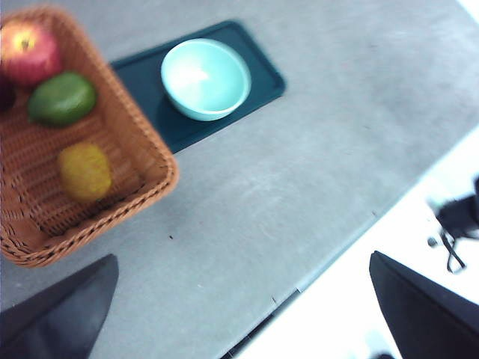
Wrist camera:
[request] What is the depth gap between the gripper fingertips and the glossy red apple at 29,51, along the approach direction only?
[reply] 0.312 metres
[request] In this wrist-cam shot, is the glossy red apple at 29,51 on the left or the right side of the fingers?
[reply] left
